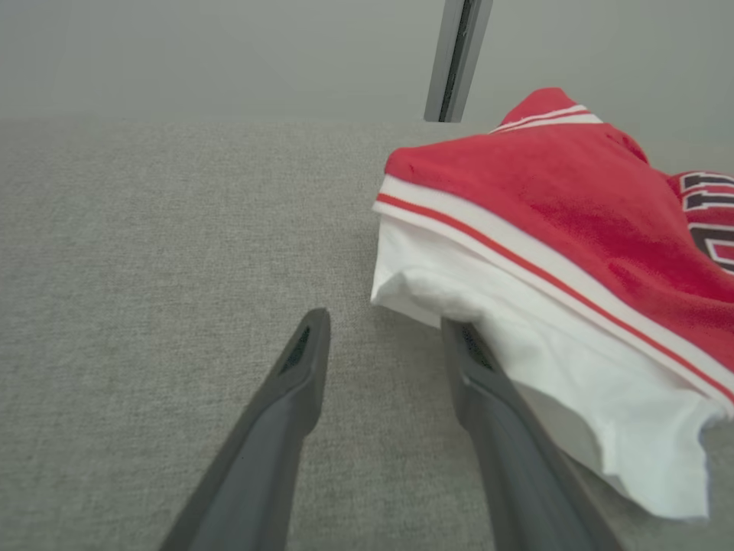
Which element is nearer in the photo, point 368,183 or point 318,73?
point 368,183

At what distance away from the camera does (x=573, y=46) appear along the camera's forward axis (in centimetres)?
59.6

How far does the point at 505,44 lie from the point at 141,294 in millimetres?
656

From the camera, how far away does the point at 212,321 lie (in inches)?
5.95

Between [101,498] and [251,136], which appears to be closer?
[101,498]

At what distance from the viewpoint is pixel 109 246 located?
180 millimetres

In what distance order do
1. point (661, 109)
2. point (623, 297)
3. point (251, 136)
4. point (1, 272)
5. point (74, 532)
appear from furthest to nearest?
point (661, 109) → point (251, 136) → point (1, 272) → point (623, 297) → point (74, 532)

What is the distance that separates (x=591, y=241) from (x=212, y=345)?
0.514 feet

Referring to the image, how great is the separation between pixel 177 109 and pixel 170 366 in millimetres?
597

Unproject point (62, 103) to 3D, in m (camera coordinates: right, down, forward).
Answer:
(-0.453, -0.256, 0.582)

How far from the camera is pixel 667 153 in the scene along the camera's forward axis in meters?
0.334

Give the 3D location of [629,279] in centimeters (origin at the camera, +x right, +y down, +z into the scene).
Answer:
(10.6, 0.2, 14.1)

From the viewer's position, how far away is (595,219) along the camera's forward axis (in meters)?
0.147

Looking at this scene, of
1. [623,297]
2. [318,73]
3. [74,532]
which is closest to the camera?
[74,532]

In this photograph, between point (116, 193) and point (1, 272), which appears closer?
point (1, 272)

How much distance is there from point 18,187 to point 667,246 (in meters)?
0.325

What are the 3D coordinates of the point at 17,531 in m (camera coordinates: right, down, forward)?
(-0.096, 0.070, 0.100)

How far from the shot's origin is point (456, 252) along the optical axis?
14.4cm

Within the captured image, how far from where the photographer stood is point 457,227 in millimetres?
146

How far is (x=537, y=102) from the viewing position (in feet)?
0.670

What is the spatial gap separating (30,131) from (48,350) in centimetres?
23.0

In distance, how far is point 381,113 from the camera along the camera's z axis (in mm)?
654

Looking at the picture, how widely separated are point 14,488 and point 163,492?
0.142 ft
